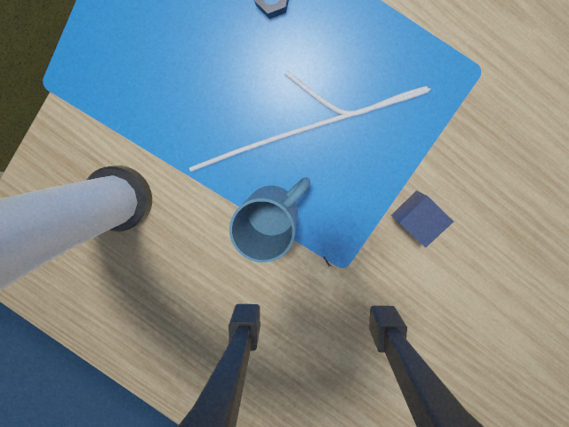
Please report the distance between the lens and the block @ column 422, row 218. (Unit: inches) Tell me briefly.
Approximately 17.5 inches.

the depth at pixel column 53, row 425, in inches? Tell me briefly.
I'd estimate 19.2 inches.

Estimate the real-world distance between pixel column 53, row 425 and the block @ column 422, row 218. (Unit: inches) Tell me briefly.
About 21.9 inches.

